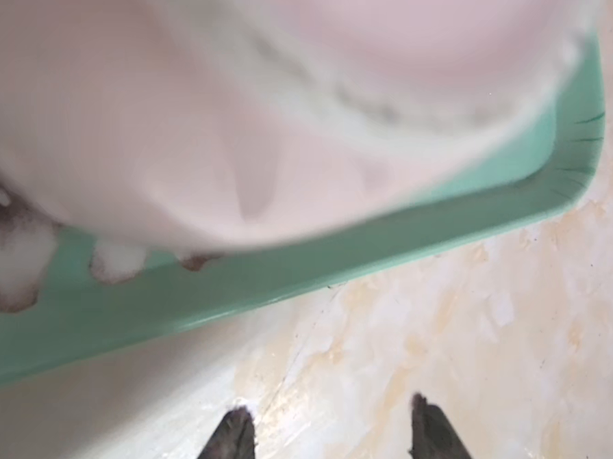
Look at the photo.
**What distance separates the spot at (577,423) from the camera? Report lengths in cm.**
22 cm

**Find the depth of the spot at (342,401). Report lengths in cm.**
16 cm

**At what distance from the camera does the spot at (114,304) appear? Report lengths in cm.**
12 cm

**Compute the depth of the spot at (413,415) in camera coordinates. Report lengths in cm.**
17 cm

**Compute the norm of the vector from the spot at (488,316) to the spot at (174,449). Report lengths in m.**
0.13 m

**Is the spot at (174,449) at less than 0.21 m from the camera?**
yes

